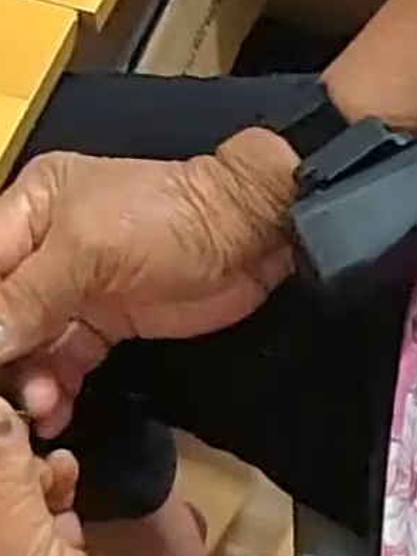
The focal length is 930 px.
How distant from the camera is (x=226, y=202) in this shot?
0.316 m

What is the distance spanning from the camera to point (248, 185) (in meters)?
0.314

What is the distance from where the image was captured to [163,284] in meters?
0.317

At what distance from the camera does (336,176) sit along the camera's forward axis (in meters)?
0.294

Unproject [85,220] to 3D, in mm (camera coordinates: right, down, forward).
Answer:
(-41, -19, 308)

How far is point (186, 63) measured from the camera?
86.1 centimetres

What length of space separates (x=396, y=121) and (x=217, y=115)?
15.0 cm

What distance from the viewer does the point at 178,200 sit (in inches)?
12.44

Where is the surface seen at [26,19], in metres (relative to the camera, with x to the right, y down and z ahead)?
(-0.084, -0.119, 0.417)

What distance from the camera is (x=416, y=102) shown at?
304mm

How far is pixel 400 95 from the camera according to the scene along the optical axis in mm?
305

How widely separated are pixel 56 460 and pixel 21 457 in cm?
2.9

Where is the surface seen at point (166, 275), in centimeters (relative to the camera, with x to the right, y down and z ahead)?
(-1.4, -0.1, 31.3)

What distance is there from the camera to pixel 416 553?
281mm
